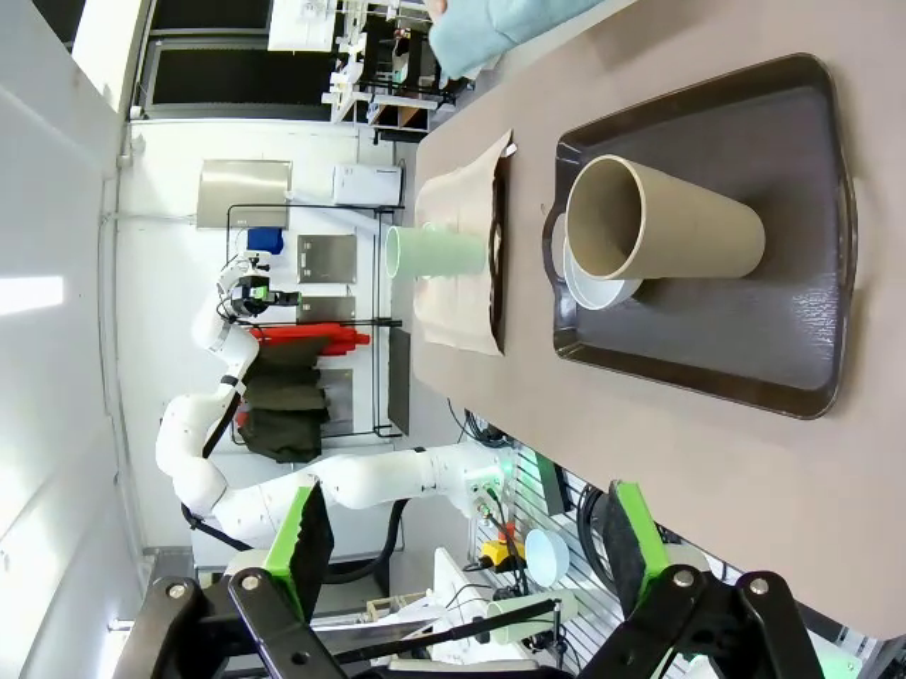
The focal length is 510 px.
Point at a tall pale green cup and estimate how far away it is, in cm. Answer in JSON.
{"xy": [432, 251], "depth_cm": 82.5}
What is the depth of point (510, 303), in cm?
79.9
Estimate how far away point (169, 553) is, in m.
3.982
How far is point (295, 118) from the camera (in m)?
3.929
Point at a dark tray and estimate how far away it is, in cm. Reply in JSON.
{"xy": [756, 340], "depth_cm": 39.2}
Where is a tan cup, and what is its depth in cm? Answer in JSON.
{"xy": [712, 229], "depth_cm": 33.1}
